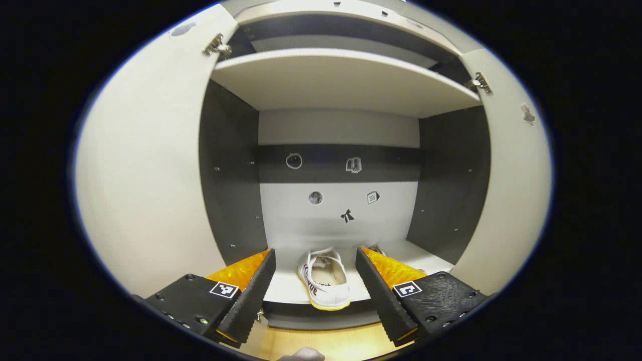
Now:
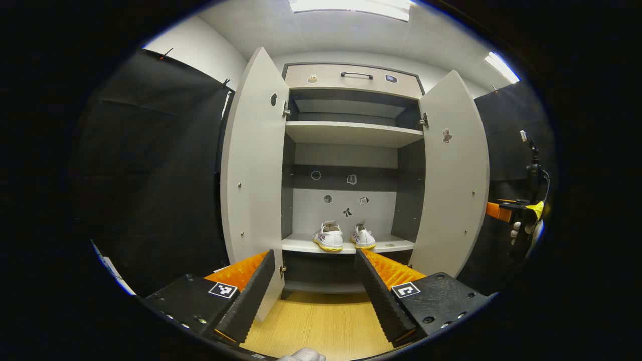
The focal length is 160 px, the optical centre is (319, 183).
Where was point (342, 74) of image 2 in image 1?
[335, 3]
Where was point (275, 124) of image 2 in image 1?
[188, 64]
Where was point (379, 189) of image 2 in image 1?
[395, 178]
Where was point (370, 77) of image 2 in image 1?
[383, 13]
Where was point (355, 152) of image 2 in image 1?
[358, 121]
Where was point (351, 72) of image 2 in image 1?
out of view
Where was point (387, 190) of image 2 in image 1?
[405, 180]
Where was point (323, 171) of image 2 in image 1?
[306, 153]
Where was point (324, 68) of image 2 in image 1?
out of view
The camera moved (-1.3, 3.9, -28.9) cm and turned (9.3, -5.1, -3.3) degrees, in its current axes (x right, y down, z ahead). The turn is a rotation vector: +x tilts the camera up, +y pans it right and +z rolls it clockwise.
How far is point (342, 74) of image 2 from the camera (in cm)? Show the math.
Match in image 1: (335, 3)
Lens distortion: too large to triangulate
Depth by eye: about 43.3 cm
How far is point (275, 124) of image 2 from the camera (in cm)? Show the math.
Match in image 1: (188, 64)
Lens distortion: too large to triangulate
Depth by eye: about 40.2 cm
